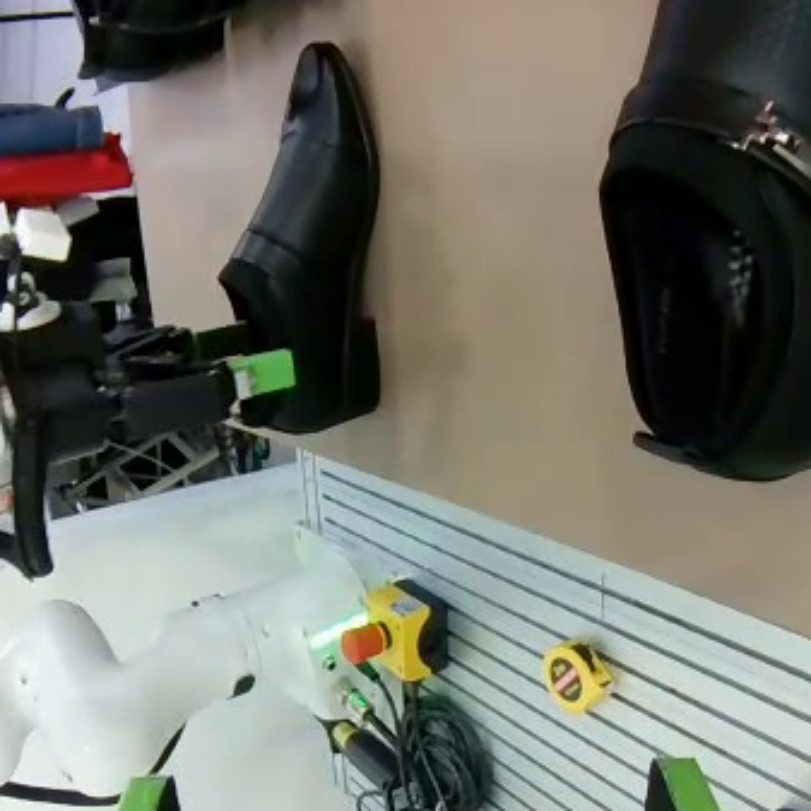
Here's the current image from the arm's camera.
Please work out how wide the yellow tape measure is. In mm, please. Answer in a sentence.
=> The real width of the yellow tape measure is roughly 63 millimeters.
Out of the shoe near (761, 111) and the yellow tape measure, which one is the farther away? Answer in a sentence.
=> Between the yellow tape measure and the shoe near (761, 111), the one that lies farther from the camera is the yellow tape measure.
